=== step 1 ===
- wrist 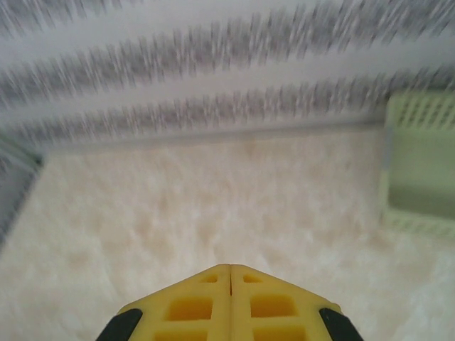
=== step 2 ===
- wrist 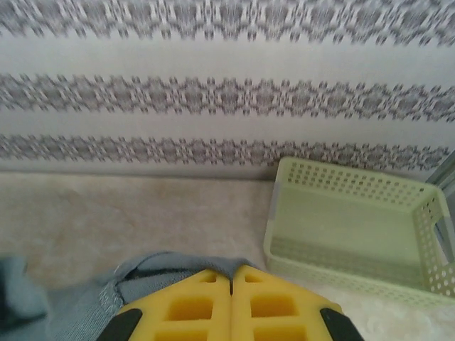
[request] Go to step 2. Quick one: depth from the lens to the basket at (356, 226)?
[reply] roughly 538 millimeters
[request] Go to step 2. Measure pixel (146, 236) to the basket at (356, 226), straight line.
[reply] roughly 400 millimeters
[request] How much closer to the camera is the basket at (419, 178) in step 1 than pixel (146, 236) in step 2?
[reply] 83 millimeters
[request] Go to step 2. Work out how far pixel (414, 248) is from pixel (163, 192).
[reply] roughly 498 millimeters
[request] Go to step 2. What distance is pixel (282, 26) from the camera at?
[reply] roughly 373 millimeters
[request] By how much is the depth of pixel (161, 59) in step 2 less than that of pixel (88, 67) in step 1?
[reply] 70 millimeters
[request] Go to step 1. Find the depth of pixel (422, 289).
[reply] roughly 373 millimeters
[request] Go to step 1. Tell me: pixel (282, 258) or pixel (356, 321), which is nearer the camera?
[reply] pixel (356, 321)
